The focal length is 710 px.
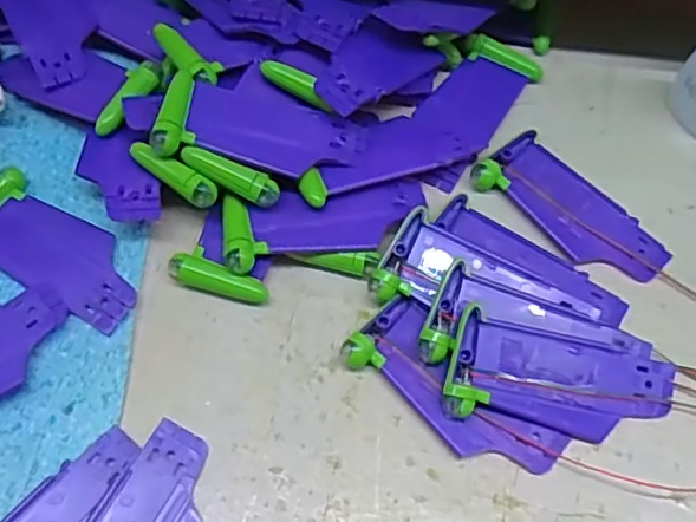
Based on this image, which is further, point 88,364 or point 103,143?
point 103,143

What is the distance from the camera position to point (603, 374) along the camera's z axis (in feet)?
0.937

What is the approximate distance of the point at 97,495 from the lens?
10.36 inches

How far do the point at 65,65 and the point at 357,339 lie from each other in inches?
7.66

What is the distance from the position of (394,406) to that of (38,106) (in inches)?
8.92

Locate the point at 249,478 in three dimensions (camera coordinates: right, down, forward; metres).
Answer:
(-0.038, 0.084, 0.273)

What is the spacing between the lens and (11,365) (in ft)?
0.933

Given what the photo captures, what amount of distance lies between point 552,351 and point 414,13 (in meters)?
0.173

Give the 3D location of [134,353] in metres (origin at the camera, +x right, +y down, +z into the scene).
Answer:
(-0.088, 0.038, 0.295)

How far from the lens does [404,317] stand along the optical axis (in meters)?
0.299

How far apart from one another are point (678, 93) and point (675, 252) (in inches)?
3.27

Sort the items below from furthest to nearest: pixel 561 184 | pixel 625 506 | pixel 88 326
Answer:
pixel 561 184 > pixel 88 326 > pixel 625 506

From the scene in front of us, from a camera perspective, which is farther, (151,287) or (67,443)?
(151,287)

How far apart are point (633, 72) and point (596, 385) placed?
176 mm

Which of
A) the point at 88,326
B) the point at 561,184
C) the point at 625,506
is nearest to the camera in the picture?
the point at 625,506

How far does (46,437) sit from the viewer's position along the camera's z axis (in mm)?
278

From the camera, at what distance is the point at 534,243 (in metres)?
0.318

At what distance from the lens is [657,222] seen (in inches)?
12.93

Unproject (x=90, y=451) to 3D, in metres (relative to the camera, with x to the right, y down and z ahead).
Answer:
(-0.098, 0.073, 0.273)

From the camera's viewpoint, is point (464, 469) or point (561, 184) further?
point (561, 184)

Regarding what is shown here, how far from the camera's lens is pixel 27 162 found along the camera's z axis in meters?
0.337

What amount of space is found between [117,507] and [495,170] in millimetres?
213

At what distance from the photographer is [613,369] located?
0.287 m
